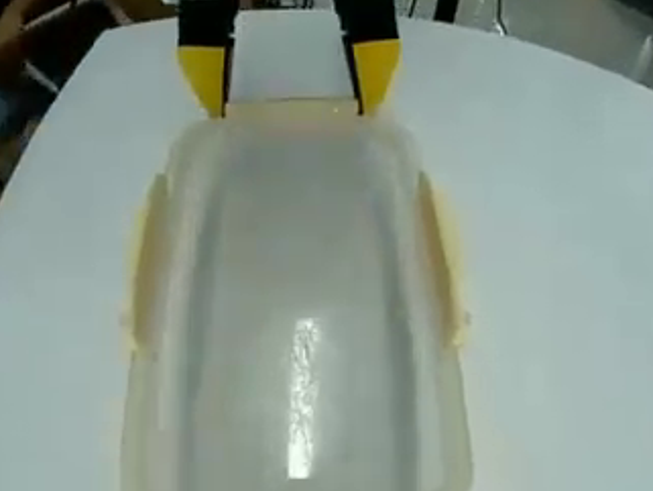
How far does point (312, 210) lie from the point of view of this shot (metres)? 0.169 m
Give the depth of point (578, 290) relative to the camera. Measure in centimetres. 24.0 cm
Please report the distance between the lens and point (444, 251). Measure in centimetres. 15.4 cm
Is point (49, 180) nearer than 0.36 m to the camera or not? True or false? True
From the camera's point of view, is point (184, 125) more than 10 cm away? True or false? True
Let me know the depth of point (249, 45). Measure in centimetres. 36.1 cm
